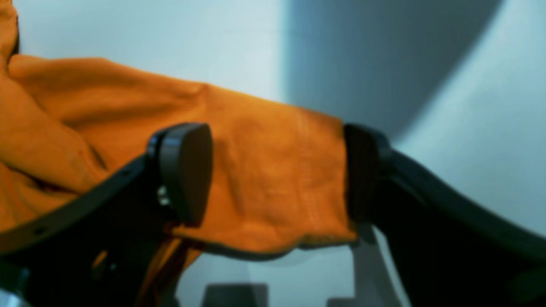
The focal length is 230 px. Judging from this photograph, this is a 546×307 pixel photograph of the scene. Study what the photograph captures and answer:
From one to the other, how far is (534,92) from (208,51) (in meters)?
0.169

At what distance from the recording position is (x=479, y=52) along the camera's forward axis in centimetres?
11.3

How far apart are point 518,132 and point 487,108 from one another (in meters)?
0.017

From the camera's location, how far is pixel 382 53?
0.122m

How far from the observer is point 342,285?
0.394ft

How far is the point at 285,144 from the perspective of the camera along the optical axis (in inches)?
3.92

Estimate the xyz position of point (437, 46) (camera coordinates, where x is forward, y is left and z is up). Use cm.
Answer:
(11.7, -8.2, 5.4)

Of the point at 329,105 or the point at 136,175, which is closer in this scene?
the point at 136,175

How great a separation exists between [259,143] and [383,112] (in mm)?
67

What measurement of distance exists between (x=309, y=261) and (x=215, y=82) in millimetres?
115

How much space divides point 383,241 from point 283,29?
4.98 inches

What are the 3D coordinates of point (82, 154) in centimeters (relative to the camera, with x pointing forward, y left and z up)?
(10.9, 9.0, 0.0)

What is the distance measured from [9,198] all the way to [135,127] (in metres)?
0.068

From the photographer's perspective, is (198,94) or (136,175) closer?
(136,175)

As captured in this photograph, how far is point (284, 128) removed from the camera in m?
0.100

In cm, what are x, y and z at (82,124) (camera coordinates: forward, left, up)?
(11.8, 9.8, 1.5)

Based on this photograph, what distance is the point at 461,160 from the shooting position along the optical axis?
0.365 ft

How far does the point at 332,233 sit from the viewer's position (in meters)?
0.095

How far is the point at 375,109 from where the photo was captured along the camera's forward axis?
0.121 metres

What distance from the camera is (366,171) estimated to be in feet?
0.262

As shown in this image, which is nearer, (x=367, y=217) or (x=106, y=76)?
(x=367, y=217)
